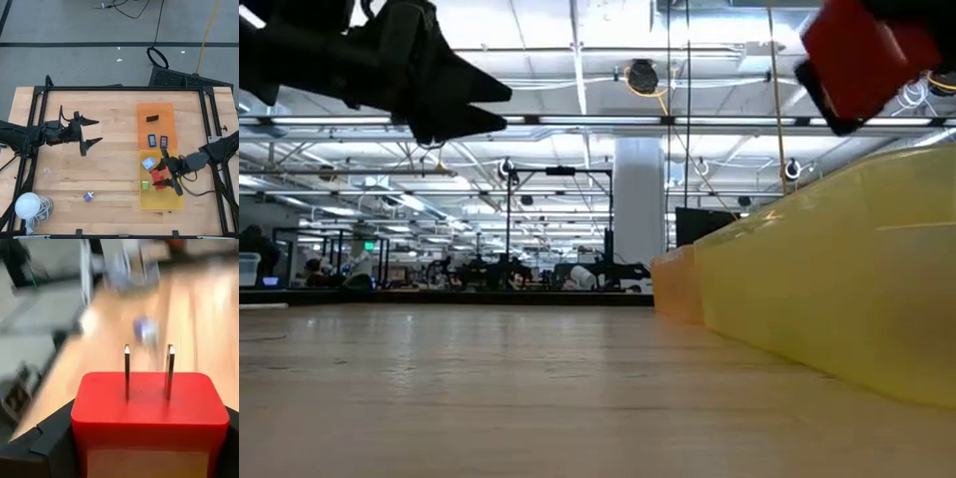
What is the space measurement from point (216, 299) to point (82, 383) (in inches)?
16.99

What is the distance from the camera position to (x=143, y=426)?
7.0cm

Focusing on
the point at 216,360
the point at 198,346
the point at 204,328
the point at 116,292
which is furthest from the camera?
the point at 116,292

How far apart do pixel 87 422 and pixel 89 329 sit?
0.413 metres

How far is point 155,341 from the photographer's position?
1.316ft

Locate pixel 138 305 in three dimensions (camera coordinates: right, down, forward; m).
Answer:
(0.038, -0.106, 0.503)

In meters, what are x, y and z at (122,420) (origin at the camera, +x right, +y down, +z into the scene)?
(0.001, 0.018, 0.071)

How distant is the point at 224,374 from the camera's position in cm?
31.7

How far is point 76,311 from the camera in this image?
555 millimetres

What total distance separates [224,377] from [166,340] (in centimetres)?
11.5

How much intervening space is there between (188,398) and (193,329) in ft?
1.125

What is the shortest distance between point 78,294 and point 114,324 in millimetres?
213

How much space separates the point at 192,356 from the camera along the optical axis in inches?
14.01

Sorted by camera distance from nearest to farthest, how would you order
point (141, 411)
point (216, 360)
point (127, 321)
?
point (141, 411) < point (216, 360) < point (127, 321)

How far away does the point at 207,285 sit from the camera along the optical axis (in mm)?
505

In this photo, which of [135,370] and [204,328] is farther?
[204,328]

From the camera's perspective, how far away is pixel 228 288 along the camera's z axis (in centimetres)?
47.6

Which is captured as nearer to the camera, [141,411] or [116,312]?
[141,411]

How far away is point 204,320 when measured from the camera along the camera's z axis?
1.363 ft

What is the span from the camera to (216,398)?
0.080 metres

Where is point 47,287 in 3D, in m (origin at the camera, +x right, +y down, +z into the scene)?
(-0.201, -0.199, 0.693)

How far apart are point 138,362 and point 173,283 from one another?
258 mm

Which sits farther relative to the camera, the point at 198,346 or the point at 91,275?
the point at 91,275
